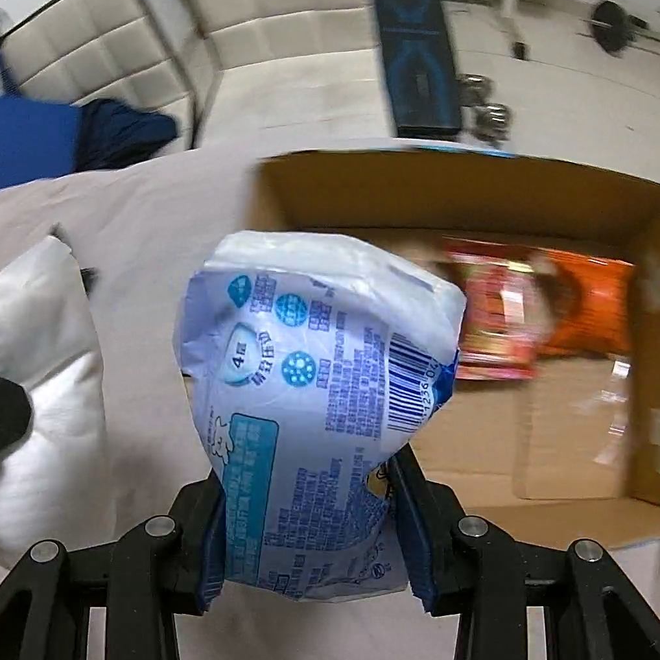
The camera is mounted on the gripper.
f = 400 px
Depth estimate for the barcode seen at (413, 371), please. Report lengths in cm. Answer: Approximately 8.5 cm.
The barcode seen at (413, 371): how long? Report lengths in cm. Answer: I'd guess 1.9 cm.
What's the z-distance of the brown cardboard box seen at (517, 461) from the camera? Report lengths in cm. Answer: Roughly 29.5 cm.
